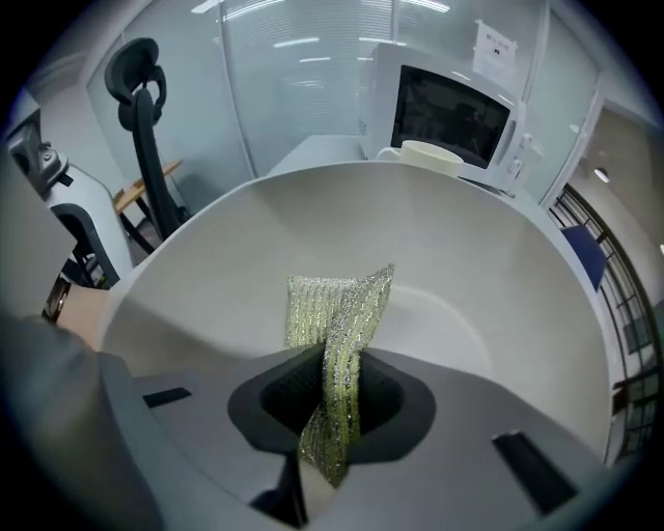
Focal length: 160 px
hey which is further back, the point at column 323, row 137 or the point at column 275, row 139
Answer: point at column 275, row 139
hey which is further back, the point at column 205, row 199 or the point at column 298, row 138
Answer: point at column 205, row 199
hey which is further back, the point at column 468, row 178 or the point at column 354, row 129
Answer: point at column 354, row 129
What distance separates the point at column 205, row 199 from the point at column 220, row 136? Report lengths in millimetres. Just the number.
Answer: 707
